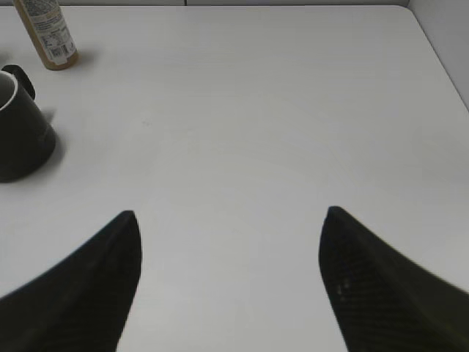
Which way, and how far, should the hand shift sideways to be centered on the black mug? Roughly is fine.
Answer: Should be 21 cm left.
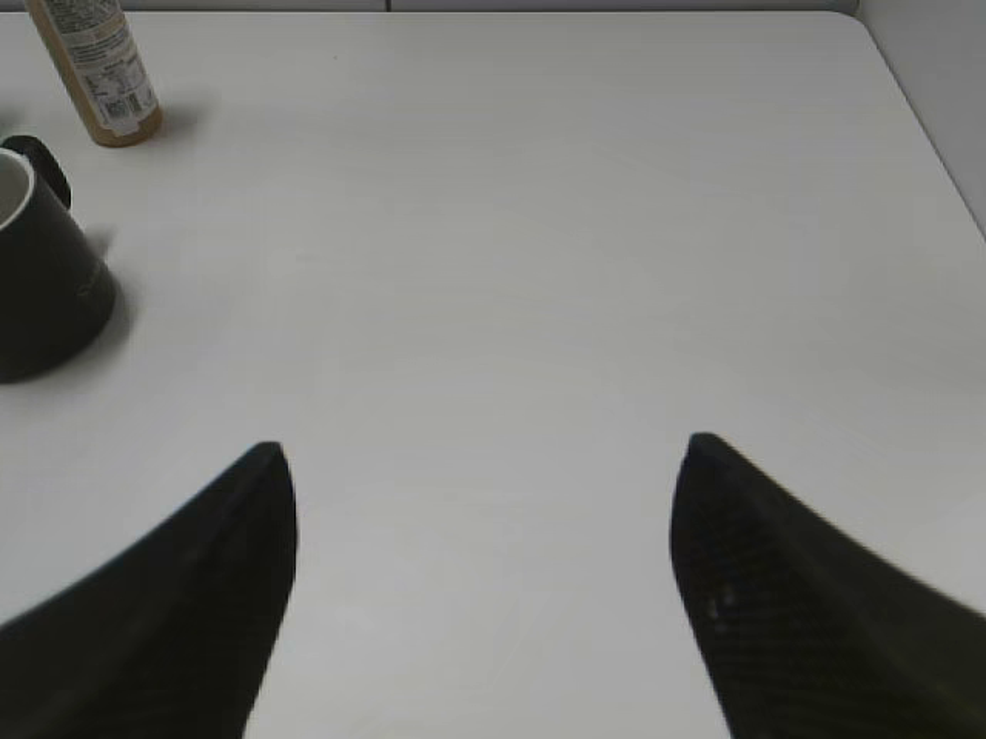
Which way, and how far, should the hand shift sideways to be centered on the black mug? Roughly is fine.
Answer: Should be 21 cm left.
